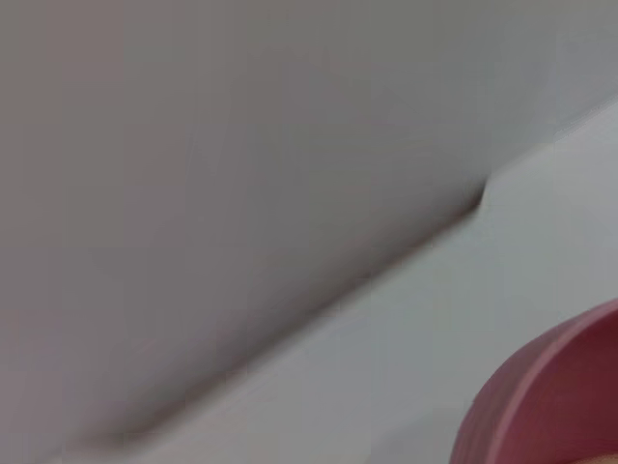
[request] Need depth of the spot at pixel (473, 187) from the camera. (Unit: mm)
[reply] approx. 505 millimetres
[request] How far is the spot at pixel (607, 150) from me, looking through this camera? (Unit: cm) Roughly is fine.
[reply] approx. 52 centimetres
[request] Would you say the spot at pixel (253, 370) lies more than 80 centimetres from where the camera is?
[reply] nope
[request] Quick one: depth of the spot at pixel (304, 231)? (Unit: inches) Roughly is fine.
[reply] approx. 16 inches
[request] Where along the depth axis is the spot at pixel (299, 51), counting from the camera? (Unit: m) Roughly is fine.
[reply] approx. 0.31 metres
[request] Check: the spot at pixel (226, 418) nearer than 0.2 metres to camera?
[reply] nope
